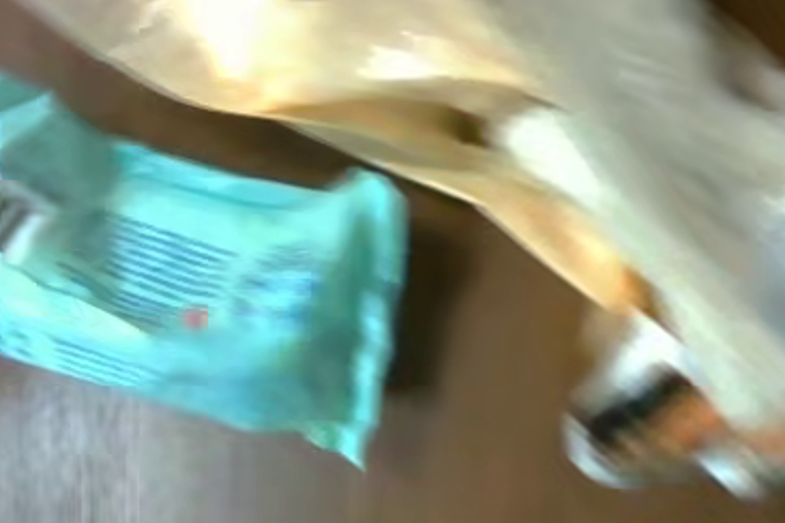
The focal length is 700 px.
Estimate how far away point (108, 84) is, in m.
0.177
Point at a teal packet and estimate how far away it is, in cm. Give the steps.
Pixel: (189, 284)
Edges: (95, 382), (172, 157)
Size in the image = √((172 − 95)² + (382 − 157)²) = 238 px
True size ≈ 5.9 cm
Depth = focal length × true size / size in the image = 700 × 5.9 / 238 = 17.4 cm
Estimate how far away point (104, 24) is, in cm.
14.9
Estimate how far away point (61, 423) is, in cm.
22.5
